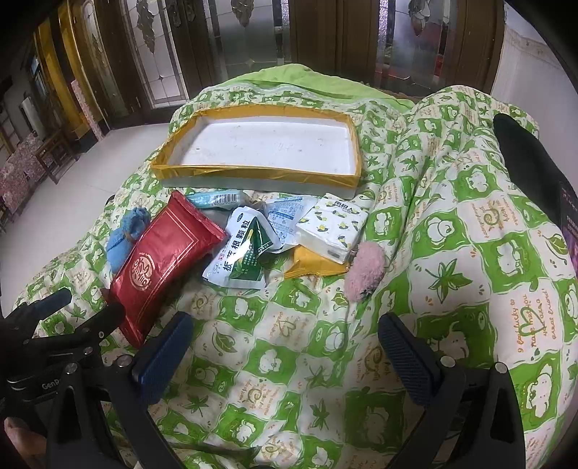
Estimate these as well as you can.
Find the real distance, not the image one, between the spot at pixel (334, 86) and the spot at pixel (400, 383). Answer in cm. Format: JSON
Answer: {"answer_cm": 57.0}
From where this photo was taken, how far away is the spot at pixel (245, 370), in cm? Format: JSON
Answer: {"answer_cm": 18.4}
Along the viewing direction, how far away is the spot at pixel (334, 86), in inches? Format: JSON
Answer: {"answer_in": 16.5}
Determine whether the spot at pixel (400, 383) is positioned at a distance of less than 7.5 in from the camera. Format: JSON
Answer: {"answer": true}
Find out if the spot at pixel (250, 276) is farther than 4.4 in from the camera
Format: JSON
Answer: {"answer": true}
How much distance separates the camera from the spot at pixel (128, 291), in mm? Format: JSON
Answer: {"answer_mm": 191}
